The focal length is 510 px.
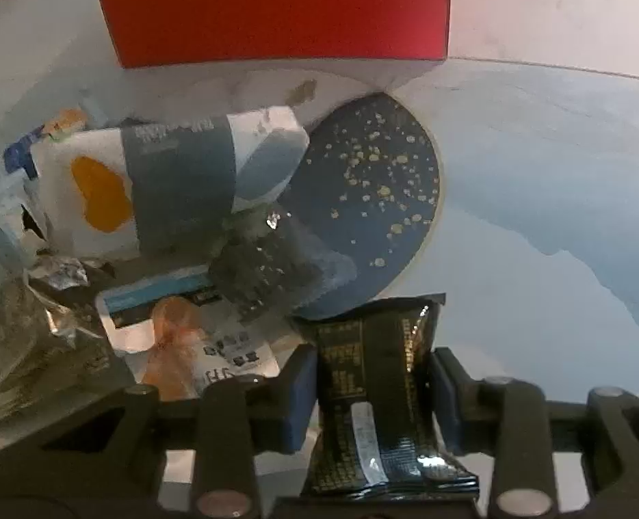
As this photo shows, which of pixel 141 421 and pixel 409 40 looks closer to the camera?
pixel 141 421

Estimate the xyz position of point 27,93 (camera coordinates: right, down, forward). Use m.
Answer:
(-0.290, -0.155, 0.417)

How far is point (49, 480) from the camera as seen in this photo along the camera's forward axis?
59mm

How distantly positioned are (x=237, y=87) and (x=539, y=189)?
229 millimetres

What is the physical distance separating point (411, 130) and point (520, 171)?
2.92 inches

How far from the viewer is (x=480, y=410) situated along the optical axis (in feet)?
0.302

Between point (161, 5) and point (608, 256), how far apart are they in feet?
1.186

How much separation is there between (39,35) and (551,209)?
1.941 ft

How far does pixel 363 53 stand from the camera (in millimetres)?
368

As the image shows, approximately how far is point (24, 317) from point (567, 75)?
0.391 metres

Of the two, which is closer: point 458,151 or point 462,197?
point 462,197

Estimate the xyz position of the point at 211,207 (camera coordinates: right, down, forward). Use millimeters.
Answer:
(-47, -22, 213)

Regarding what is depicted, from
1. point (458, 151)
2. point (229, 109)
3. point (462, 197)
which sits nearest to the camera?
point (462, 197)

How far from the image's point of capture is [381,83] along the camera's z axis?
1.142ft

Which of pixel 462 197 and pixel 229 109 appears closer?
pixel 462 197

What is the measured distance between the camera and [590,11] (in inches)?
16.20

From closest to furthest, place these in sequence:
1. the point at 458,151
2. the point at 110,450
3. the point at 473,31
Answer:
1. the point at 110,450
2. the point at 458,151
3. the point at 473,31

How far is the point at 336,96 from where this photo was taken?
342mm

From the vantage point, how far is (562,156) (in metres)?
0.284

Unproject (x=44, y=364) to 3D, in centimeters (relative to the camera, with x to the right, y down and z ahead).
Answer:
(-13.0, 5.0, 21.0)

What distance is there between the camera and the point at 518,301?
226 mm

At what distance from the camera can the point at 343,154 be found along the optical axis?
30.2 centimetres

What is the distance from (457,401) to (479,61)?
0.331m
